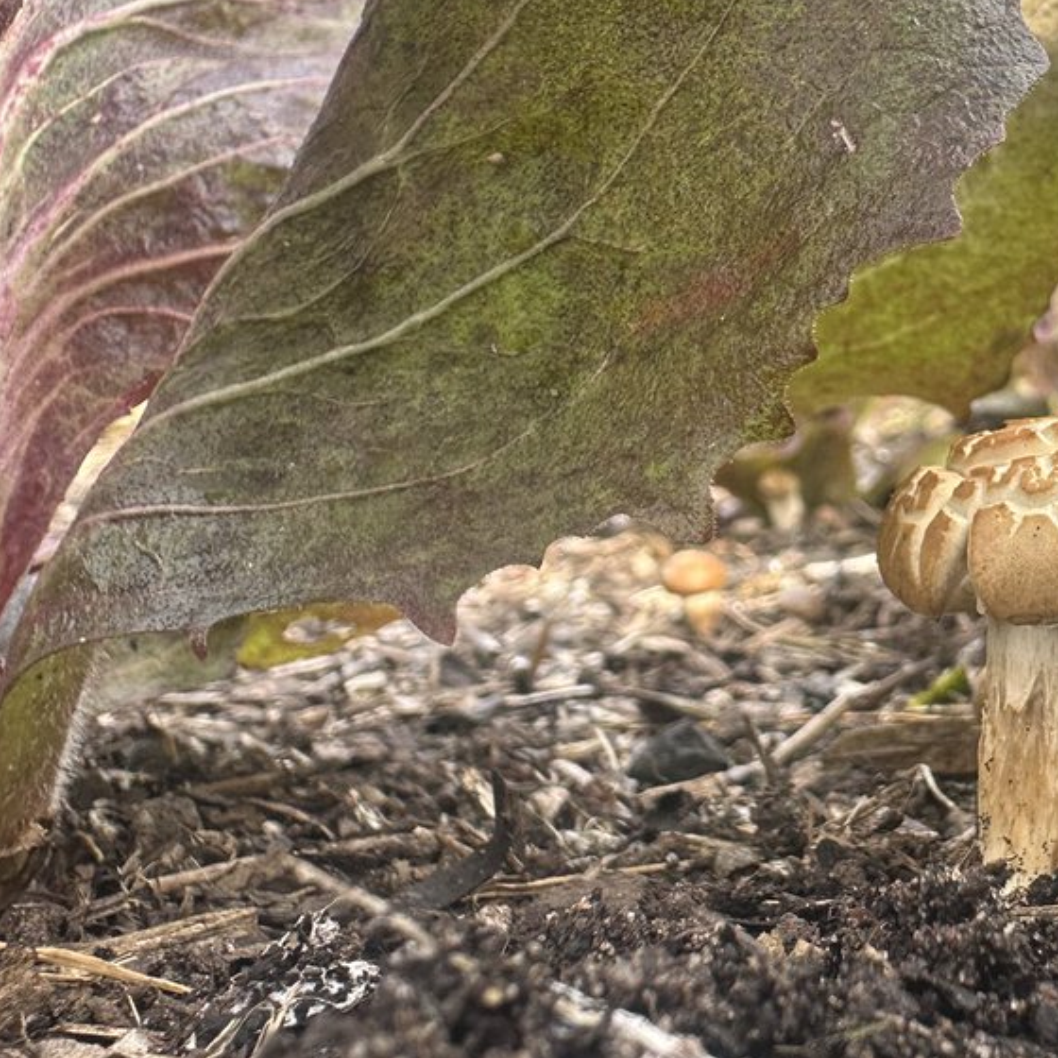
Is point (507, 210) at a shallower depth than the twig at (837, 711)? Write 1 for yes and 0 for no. 1
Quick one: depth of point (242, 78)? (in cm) 29.8 centimetres.
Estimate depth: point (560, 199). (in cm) 23.5 centimetres.
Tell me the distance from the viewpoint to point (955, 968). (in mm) 215 millimetres.
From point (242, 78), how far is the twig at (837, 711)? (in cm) 12.5 centimetres.
